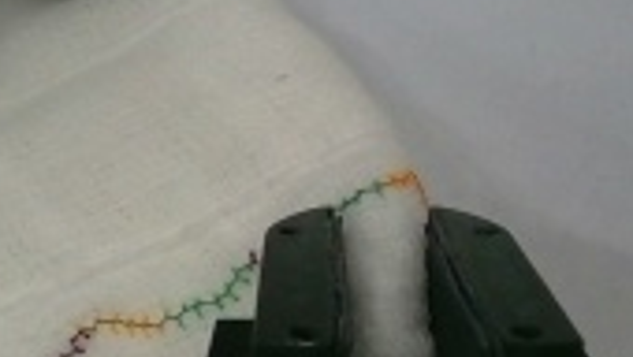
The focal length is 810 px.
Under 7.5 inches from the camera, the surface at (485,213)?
Yes.
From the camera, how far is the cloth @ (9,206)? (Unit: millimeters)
Approximately 130 millimeters.
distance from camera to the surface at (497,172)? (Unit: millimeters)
Approximately 132 millimeters.
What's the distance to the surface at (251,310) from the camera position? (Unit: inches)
Approximately 4 inches.
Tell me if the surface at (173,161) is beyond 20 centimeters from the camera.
No.
